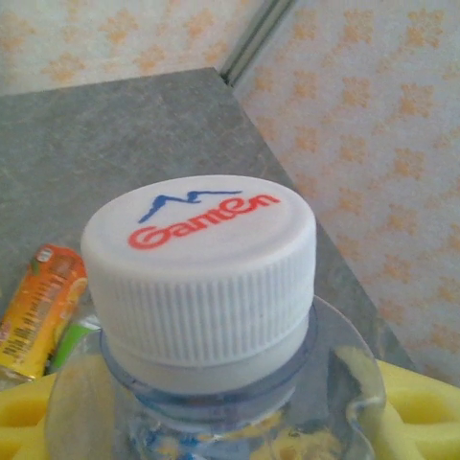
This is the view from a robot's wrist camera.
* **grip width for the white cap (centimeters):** 4.0
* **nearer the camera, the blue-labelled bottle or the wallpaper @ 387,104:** blue-labelled bottle
